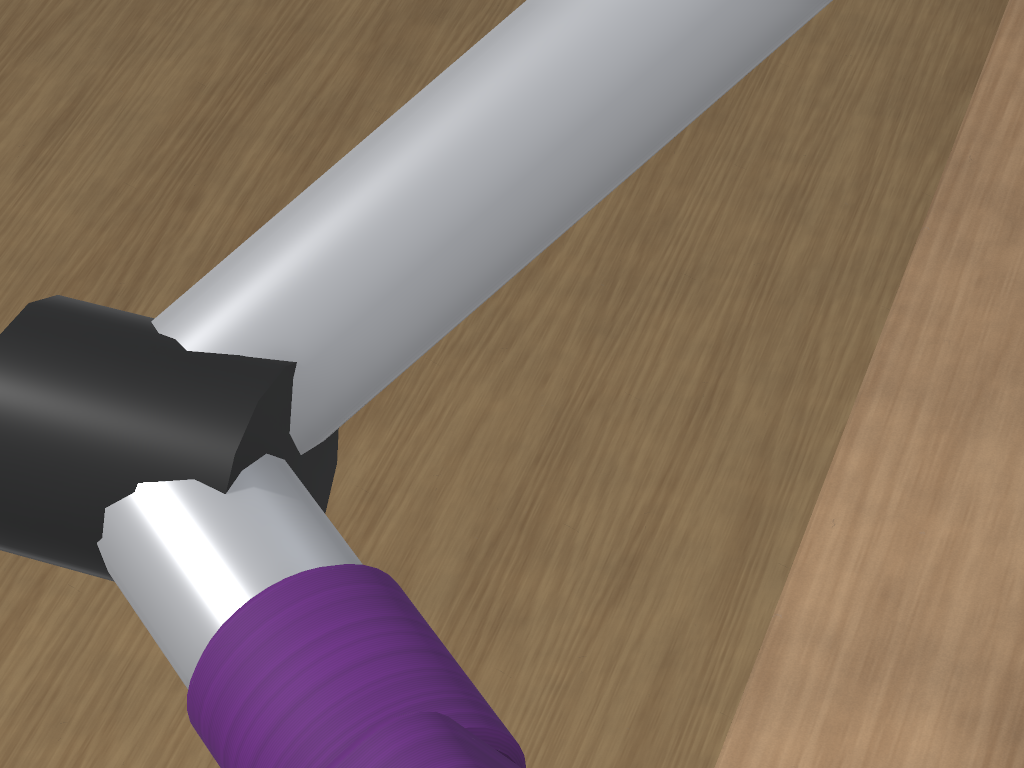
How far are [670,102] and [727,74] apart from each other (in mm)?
18

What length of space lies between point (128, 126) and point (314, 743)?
2314 millimetres

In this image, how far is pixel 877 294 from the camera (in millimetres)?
2769

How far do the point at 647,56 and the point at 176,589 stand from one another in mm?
170

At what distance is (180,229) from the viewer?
9.420 ft

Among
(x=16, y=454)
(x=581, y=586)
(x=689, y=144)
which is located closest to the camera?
(x=16, y=454)

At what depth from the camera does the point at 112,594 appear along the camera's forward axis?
8.210 feet

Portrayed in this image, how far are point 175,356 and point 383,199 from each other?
0.202 feet

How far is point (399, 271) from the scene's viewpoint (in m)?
0.797

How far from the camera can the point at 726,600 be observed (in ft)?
8.127

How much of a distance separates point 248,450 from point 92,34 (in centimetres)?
239.0

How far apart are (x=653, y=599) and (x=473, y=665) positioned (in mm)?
148

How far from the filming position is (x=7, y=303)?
9.168 ft

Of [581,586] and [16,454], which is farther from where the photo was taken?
[581,586]

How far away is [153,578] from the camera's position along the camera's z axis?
0.771 m

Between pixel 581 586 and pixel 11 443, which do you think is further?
pixel 581 586

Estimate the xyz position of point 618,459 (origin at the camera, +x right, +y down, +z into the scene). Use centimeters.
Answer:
(8.2, 5.8, 261.0)

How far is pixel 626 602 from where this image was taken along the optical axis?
2479mm

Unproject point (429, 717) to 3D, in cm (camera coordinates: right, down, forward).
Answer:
(-1.7, 6.9, 69.9)

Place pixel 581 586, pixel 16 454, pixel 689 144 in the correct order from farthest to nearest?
pixel 689 144 > pixel 581 586 > pixel 16 454

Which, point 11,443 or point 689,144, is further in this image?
point 689,144

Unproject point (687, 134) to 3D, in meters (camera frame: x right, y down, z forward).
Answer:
(0.154, -0.219, 2.963)

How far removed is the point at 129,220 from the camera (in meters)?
2.884
